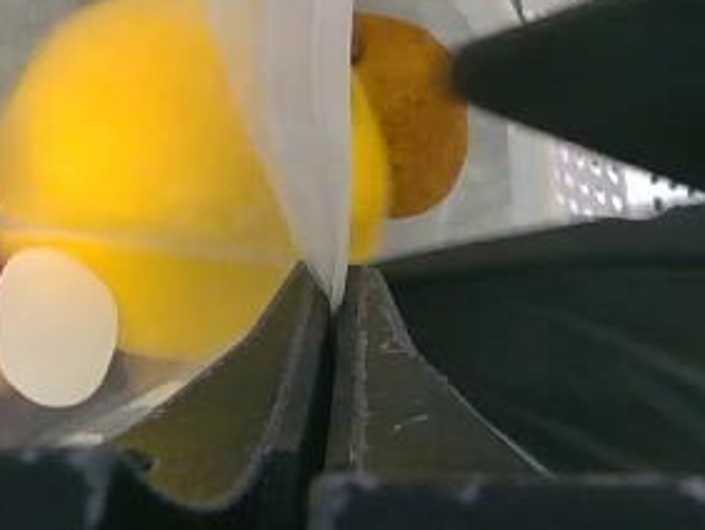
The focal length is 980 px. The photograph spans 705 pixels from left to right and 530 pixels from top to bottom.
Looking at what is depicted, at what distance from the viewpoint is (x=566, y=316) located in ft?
0.464

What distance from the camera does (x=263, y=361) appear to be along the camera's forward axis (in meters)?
0.104

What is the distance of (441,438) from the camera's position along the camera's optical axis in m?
0.084

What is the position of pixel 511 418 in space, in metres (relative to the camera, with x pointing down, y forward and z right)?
(0.024, 0.154, 0.025)

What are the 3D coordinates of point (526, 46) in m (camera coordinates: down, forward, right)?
(-0.050, 0.217, 0.039)

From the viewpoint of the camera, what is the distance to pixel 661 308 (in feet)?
0.445

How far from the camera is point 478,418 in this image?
0.089 meters

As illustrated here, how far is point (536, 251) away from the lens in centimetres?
13.9

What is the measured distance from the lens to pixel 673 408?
0.466 ft

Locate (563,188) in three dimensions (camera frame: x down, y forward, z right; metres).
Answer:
(-0.033, 0.410, 0.089)

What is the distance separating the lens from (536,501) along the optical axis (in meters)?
0.033

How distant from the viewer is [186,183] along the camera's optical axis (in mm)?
174
